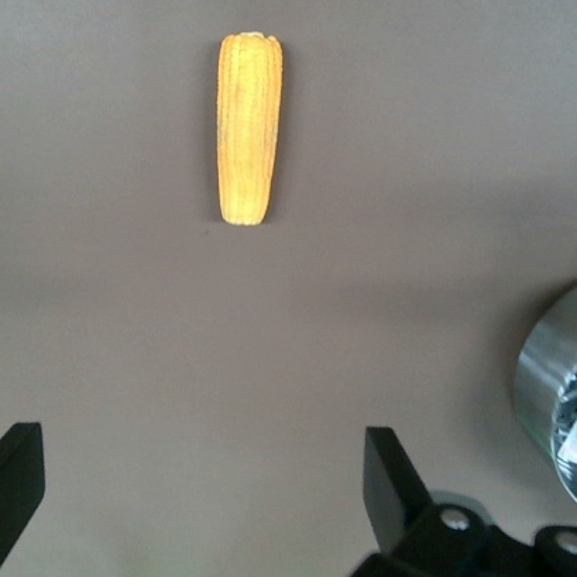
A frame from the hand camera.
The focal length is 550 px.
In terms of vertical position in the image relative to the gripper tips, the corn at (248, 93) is further up.
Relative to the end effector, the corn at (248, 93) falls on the right.
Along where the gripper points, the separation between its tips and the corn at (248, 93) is 276 millimetres.
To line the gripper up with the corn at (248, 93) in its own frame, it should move 17 millimetres right and 142 millimetres up.
